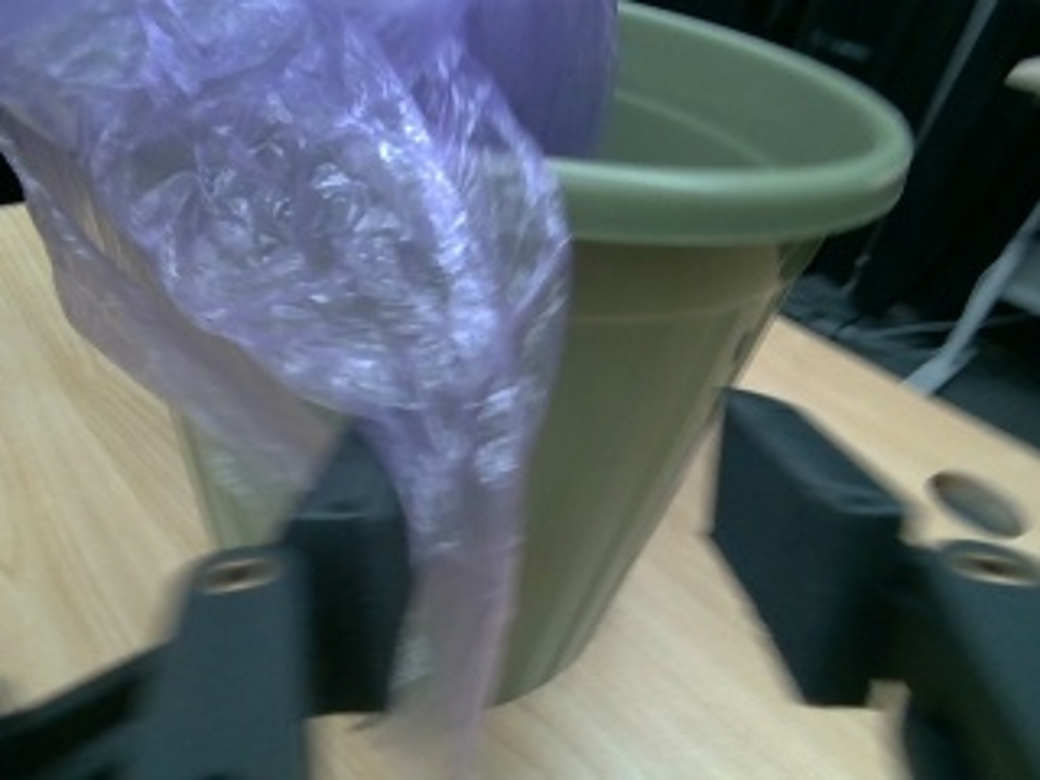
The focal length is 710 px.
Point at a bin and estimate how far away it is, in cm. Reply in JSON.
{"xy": [755, 151], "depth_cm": 22.9}
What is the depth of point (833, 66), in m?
1.455
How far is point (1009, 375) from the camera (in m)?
1.849
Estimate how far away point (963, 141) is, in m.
1.745
